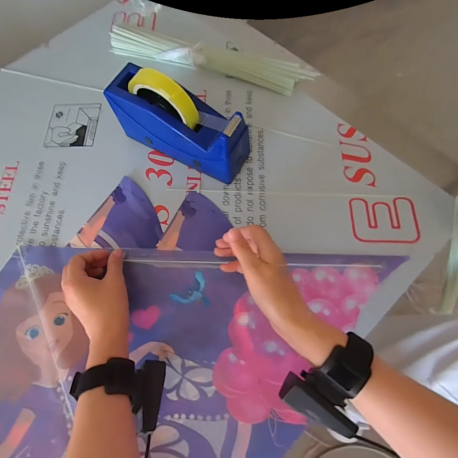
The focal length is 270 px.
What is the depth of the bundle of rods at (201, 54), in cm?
49.1
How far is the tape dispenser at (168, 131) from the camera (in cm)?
39.0
